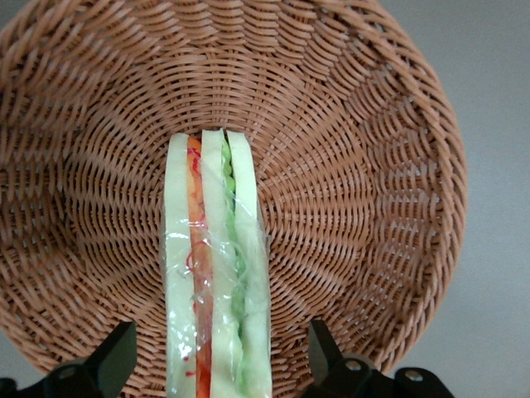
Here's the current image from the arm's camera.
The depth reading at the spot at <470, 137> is 235 millimetres.
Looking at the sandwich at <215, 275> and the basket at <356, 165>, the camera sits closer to the sandwich.
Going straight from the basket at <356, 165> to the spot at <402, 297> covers 94 millimetres.
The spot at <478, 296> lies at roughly 265 millimetres from the camera.
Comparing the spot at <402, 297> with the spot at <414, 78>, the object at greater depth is the spot at <402, 297>.
